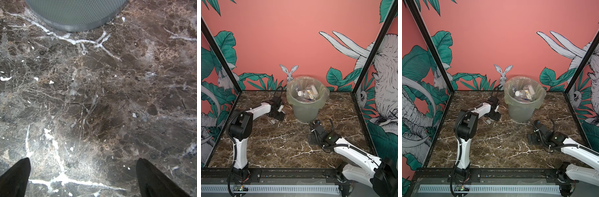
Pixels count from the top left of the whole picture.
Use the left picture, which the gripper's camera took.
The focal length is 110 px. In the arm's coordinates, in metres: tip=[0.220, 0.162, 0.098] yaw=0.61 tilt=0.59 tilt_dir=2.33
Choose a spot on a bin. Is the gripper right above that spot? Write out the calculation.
Bin: at (76, 15)
Going straight down, the gripper lands at: (86, 141)
Error right in the image ≈ -0.014 m
Error up in the image ≈ 0.188 m
Image right, in the arm's axes = (cos(yaw), sin(yaw)) = (cos(0.61), sin(0.61)) = (0.820, 0.573)
Image up, in the arm's axes = (-sin(yaw), cos(yaw)) = (-0.573, 0.820)
Move = error right * image right + error up * image up = -0.014 * (0.820, 0.573) + 0.188 * (-0.573, 0.820) = (-0.119, 0.146) m
Goal = tip + move = (0.220, 0.162) + (-0.119, 0.146) = (0.101, 0.308) m
Length of the move = sqrt((-0.119)^2 + 0.146^2) = 0.188 m
Lined up (within 0.02 m)? 0.188 >= 0.02, so no
